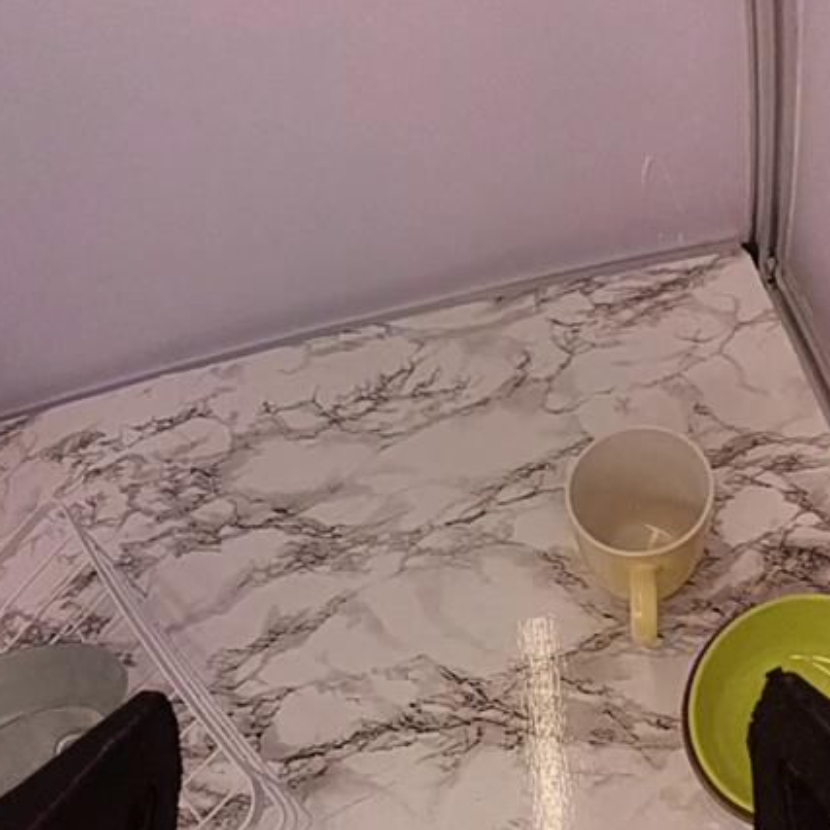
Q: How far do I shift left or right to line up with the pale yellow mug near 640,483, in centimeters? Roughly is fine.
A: right: 11 cm
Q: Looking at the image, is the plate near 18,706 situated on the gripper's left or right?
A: left
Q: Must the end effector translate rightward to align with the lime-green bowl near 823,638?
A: yes
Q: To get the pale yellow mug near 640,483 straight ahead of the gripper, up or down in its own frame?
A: down
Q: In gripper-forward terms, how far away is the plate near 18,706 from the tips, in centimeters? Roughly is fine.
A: 13 cm
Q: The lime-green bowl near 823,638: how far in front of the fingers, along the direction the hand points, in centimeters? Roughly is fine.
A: 15 cm
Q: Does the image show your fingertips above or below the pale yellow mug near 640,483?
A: below
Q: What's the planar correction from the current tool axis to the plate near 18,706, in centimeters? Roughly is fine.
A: left: 25 cm, down: 20 cm
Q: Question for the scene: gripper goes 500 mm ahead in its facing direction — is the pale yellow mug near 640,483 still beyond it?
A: no
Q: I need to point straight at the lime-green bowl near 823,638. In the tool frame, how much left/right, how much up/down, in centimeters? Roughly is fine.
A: right: 19 cm, down: 15 cm
